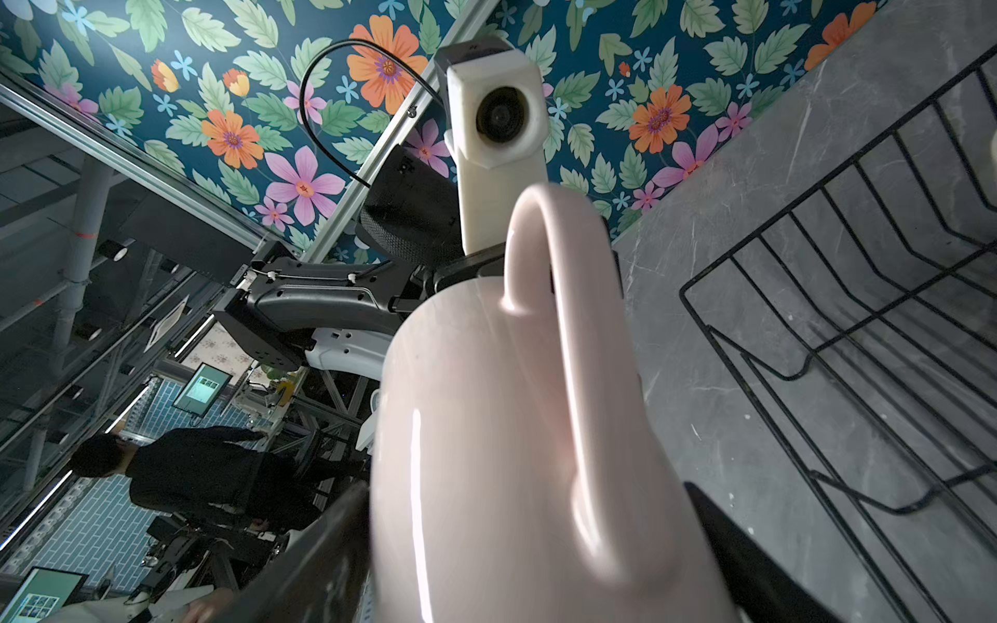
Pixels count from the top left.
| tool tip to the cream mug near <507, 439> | 0.038 metres |
